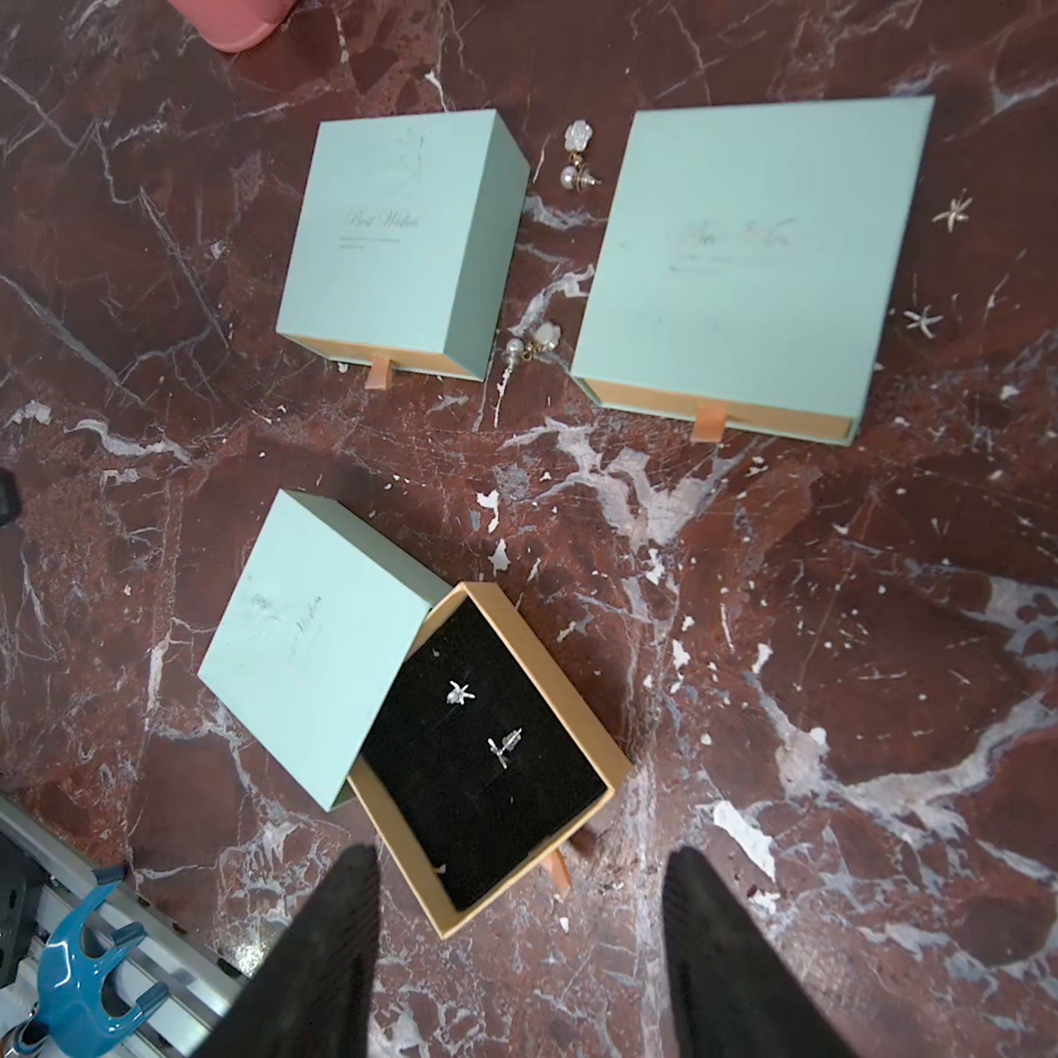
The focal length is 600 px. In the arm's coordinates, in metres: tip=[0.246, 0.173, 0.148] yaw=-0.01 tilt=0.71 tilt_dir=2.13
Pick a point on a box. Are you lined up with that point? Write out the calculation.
Box: pixel (760, 207)
Going straight down, the gripper lands at: (678, 721)
Offset right in the image ~ 0.037 m
Offset up in the image ~ 0.157 m
Image right, in the arm's axes = (cos(yaw), sin(yaw)) = (cos(-0.01), sin(-0.01)) = (1.000, -0.010)
Image up, in the arm's axes = (-sin(yaw), cos(yaw)) = (0.010, 1.000)
Move = offset right * image right + offset up * image up = 0.037 * (1.000, -0.010) + 0.157 * (0.010, 1.000) = (0.039, 0.157) m
Target = tip + move = (0.246, 0.173) + (0.039, 0.157) = (0.285, 0.330) m
Distance to move = sqrt(0.039**2 + 0.157**2) = 0.162 m
Lined up (within 0.02 m)? 0.162 >= 0.02, so no
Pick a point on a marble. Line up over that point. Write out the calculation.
Marble: pixel (978, 670)
Going straight down, the gripper lands at: (678, 721)
Offset right in the image ~ 0.093 m
Offset up in the image ~ 0.022 m
Image right, in the arm's axes = (cos(yaw), sin(yaw)) = (cos(-0.01), sin(-0.01)) = (1.000, -0.010)
Image up, in the arm's axes = (-sin(yaw), cos(yaw)) = (0.010, 1.000)
Move = offset right * image right + offset up * image up = 0.093 * (1.000, -0.010) + 0.022 * (0.010, 1.000) = (0.093, 0.021) m
Target = tip + move = (0.246, 0.173) + (0.093, 0.021) = (0.339, 0.194) m
Distance to move = sqrt(0.093**2 + 0.021**2) = 0.095 m
Lined up before the move (within 0.02 m)? 0.095 >= 0.02, so no
